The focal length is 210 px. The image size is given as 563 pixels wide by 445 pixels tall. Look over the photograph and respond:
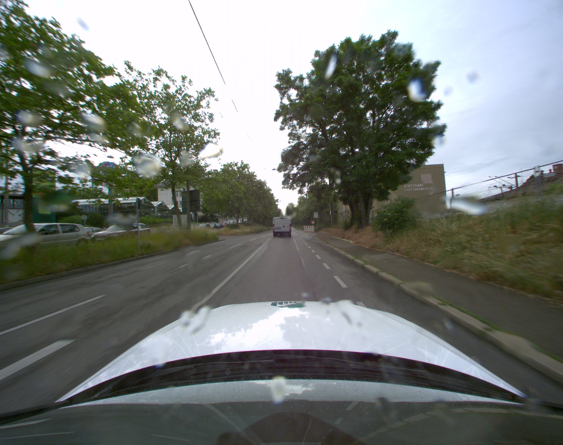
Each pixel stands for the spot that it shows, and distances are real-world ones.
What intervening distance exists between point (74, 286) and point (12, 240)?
11.3ft

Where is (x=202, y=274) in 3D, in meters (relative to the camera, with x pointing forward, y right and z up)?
(6.69, -2.62, -1.68)

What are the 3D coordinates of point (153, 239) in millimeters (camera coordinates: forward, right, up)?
(13532, -8498, -1132)

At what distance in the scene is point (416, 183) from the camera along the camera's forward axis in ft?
119

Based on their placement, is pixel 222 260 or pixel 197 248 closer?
pixel 222 260

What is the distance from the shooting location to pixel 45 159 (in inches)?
337

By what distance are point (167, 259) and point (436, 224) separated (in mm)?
11686

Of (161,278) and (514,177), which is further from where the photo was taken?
(514,177)

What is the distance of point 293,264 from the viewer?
7.74 metres

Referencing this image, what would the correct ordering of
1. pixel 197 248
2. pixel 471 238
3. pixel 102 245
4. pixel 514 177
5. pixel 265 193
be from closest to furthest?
1. pixel 471 238
2. pixel 514 177
3. pixel 102 245
4. pixel 197 248
5. pixel 265 193

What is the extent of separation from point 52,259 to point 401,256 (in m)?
12.6

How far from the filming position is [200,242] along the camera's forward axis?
1765 centimetres

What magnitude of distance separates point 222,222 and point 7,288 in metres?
74.7

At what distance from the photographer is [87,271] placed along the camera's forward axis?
8.01 meters

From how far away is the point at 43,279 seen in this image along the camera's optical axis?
6.64 meters

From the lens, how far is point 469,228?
7209 mm

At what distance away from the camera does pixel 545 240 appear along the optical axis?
4777mm

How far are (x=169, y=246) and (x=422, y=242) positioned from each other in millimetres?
13816

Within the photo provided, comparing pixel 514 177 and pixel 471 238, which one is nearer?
pixel 471 238

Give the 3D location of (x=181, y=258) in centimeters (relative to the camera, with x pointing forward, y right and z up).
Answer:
(1034, -509, -180)

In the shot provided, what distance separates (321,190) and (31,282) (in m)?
20.0

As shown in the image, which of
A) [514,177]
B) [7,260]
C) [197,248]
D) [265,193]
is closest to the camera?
[7,260]

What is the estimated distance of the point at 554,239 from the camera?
175 inches
